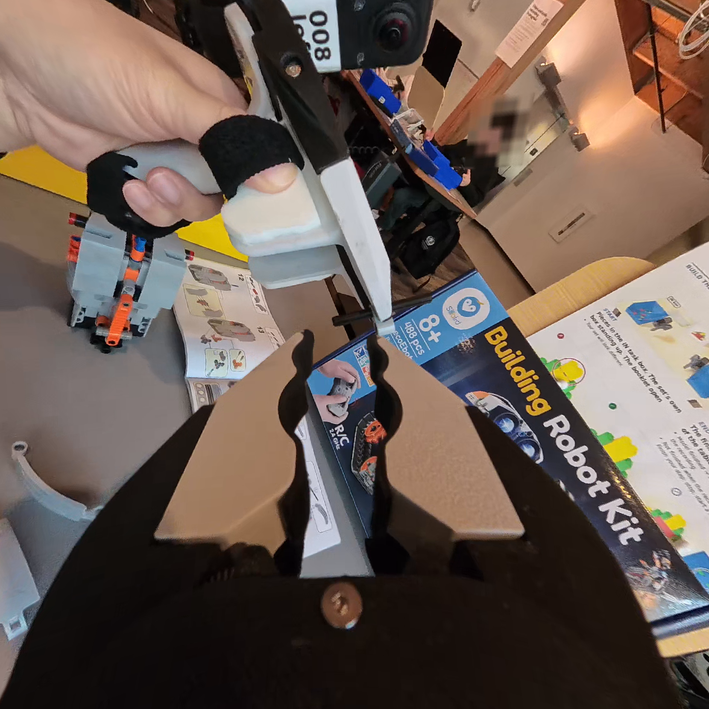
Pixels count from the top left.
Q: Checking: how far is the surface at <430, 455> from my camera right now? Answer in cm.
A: It's about 7.9 cm away.
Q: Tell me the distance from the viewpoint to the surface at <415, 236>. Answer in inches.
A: It's roughly 108.9 in from the lens.
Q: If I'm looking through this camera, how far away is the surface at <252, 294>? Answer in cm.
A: 46.4 cm from the camera.
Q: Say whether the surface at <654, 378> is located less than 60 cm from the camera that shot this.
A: yes
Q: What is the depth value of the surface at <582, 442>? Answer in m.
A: About 0.288 m.
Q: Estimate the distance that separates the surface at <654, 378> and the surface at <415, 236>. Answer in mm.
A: It's about 2611 mm.
